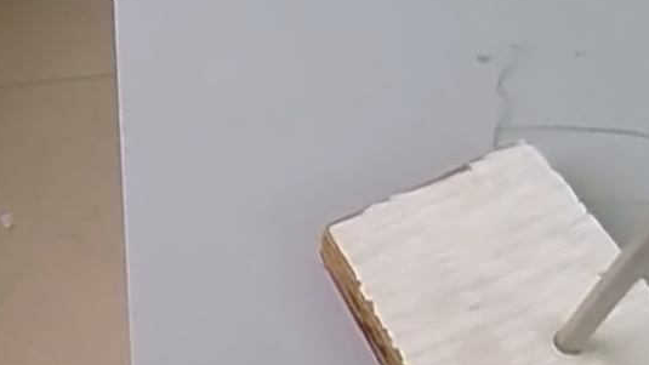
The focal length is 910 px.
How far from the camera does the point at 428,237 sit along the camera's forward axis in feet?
0.831

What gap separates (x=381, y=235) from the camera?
252 millimetres

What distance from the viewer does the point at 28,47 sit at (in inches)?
45.21

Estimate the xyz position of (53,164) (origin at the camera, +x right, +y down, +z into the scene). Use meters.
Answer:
(-0.329, -0.022, 1.071)

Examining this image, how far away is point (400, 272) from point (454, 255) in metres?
0.016

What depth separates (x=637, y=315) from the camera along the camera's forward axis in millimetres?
247

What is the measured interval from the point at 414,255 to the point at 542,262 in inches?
1.30

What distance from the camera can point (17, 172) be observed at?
1.063 metres

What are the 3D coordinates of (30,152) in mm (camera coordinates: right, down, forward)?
(-358, -36, 1070)

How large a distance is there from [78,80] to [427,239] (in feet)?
3.258

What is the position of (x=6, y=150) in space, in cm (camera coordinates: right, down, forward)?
(-38.8, -3.8, 106.5)

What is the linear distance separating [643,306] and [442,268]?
0.165 feet

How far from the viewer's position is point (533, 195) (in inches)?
10.31

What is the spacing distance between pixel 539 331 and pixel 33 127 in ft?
3.057

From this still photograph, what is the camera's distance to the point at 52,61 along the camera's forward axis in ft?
3.787

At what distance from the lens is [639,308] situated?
248mm

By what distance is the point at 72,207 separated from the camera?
3.525 feet
